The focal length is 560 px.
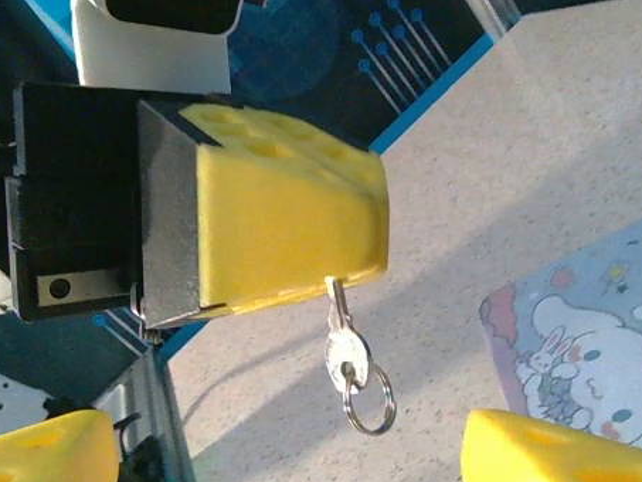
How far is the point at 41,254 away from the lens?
0.489 feet

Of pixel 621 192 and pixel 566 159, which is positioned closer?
pixel 621 192

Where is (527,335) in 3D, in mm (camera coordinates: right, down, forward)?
(110, 50, 305)

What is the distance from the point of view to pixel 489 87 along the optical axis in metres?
0.72

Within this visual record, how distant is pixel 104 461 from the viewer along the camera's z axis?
0.286ft

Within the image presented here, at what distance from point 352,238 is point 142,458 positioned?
572 millimetres

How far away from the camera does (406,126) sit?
0.83 meters

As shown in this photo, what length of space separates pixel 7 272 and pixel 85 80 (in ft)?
0.41

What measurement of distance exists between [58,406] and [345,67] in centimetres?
59.6

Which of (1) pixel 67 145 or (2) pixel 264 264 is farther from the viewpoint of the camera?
(1) pixel 67 145

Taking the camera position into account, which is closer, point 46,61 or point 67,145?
point 67,145

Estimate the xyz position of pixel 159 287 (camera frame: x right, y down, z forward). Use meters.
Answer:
(-0.040, 0.011, 0.133)

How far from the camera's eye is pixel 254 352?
0.62 metres

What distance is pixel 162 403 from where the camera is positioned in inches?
26.49

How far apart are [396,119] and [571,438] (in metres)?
0.82

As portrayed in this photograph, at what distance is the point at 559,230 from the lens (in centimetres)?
45.9

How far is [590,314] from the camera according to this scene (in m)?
0.29
